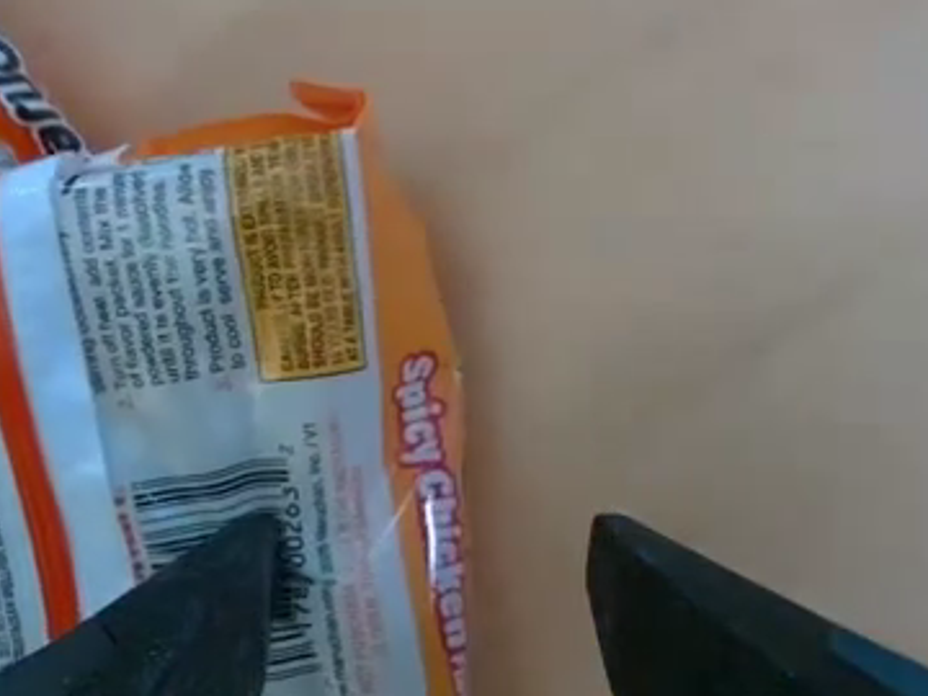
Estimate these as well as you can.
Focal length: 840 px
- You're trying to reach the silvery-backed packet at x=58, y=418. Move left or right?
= left
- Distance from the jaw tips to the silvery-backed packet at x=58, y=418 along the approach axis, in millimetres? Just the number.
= 8
